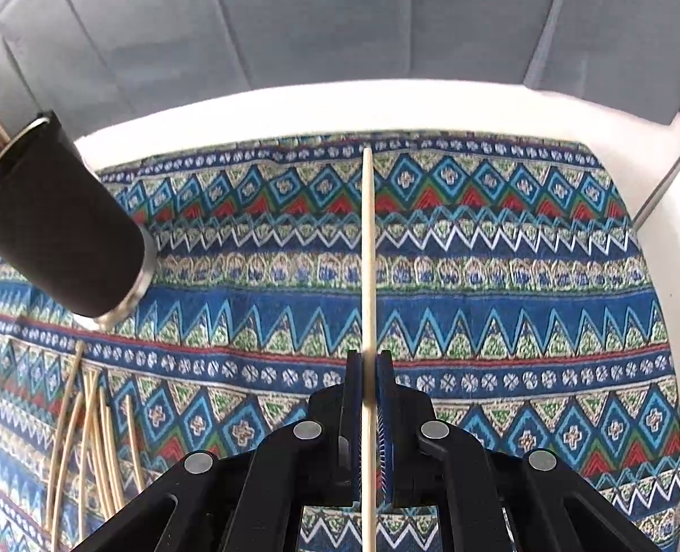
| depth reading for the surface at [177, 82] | 38.3 cm |
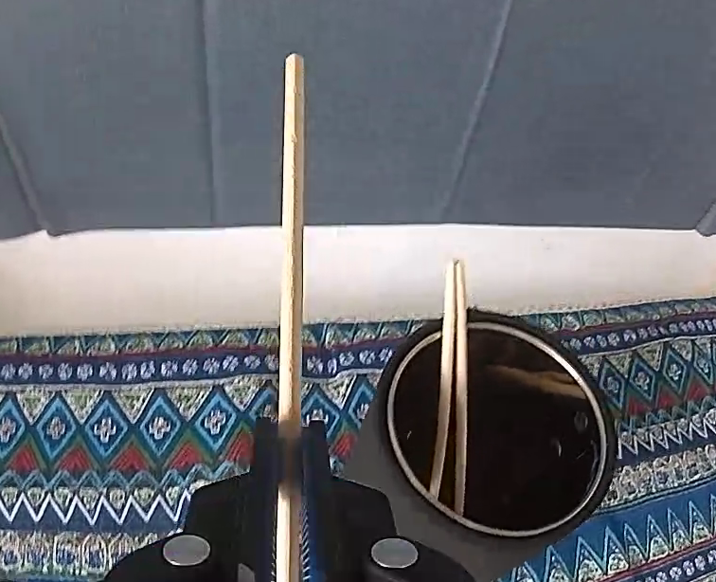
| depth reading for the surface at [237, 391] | 38.4 cm |
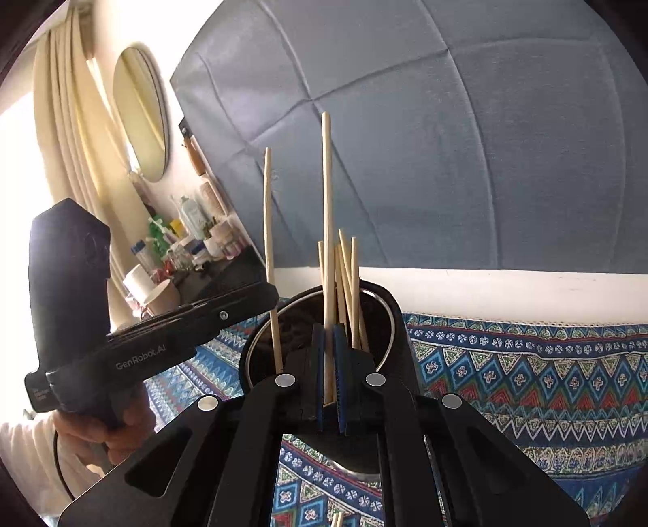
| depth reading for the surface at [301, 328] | 18.9 cm |
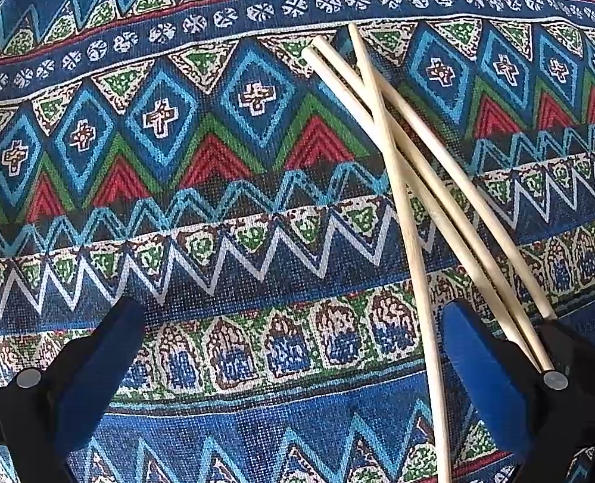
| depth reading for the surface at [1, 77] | 12.2 cm |
